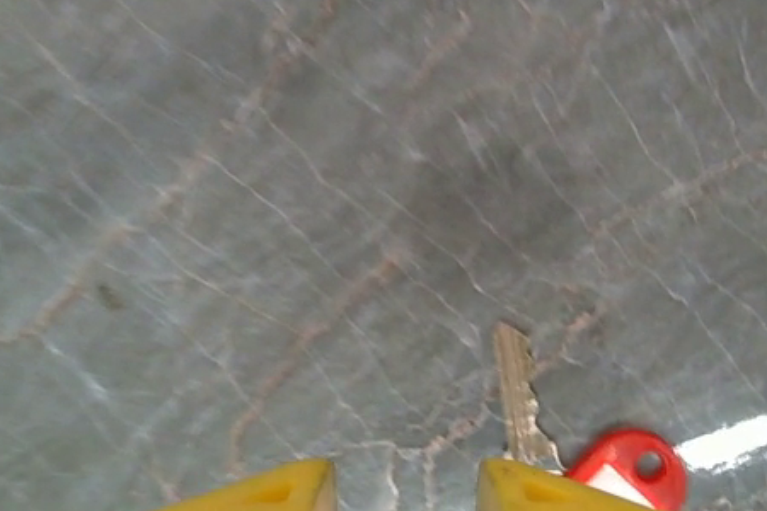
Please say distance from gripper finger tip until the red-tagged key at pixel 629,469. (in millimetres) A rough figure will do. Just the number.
70
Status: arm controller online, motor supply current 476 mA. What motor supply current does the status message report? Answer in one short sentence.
The reported motor supply current is 476 mA.
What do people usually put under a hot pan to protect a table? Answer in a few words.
A trivet or heat-resistant mat
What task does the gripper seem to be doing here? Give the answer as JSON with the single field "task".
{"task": "picking up a key"}
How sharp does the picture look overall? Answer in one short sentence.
The picture looks somewhat soft and slightly blurry.
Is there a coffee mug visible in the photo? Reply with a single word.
No
